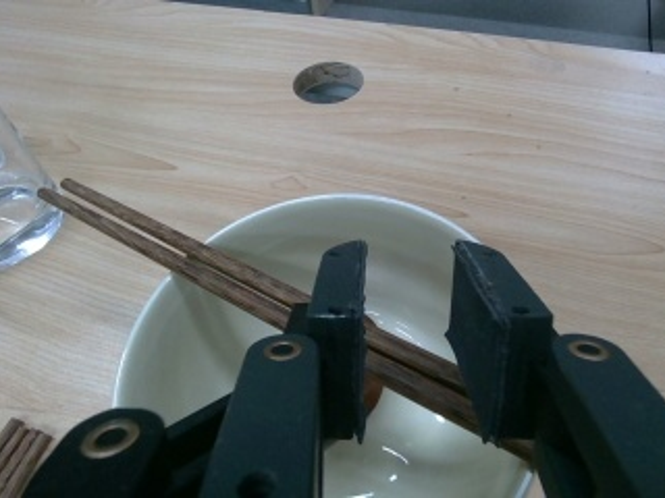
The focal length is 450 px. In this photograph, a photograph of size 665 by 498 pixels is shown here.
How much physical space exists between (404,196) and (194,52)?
219 millimetres

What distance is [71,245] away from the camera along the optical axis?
25.6 centimetres

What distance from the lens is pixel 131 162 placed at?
0.290 metres

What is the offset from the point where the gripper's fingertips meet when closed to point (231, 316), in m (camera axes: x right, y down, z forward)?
(-0.055, 0.018, 0.057)

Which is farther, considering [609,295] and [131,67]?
[131,67]

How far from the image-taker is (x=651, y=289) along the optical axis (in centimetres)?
19.9

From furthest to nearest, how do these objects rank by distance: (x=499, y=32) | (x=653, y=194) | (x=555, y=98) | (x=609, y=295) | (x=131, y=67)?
(x=499, y=32)
(x=131, y=67)
(x=555, y=98)
(x=653, y=194)
(x=609, y=295)

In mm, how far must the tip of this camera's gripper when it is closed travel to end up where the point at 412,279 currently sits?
59

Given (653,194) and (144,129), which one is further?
(144,129)

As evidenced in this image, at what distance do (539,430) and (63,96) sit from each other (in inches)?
14.97

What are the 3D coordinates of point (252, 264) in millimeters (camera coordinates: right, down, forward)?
(-29, 6, 167)

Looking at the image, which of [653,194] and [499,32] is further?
[499,32]

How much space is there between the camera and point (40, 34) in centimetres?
40.0

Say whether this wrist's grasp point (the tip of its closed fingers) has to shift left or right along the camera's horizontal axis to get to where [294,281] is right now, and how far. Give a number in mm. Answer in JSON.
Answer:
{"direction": "left", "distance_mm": 33}

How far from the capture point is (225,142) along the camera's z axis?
0.959 feet

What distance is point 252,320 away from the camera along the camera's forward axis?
0.176m

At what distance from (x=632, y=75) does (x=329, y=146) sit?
0.697ft

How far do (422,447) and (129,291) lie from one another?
6.28 inches

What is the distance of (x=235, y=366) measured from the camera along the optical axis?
173 mm

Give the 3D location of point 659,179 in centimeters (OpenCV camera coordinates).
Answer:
(18.2, -3.9, 23.6)

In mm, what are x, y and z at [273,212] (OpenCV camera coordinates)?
(-20, -13, 161)

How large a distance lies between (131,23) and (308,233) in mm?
334

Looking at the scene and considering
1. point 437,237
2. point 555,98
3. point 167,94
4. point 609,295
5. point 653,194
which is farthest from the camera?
point 167,94

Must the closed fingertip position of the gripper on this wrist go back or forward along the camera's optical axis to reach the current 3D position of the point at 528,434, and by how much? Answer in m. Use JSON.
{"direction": "back", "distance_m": 0.037}

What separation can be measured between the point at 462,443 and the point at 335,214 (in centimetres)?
9.2

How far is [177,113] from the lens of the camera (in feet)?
1.035

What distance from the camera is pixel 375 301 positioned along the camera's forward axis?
0.601 ft
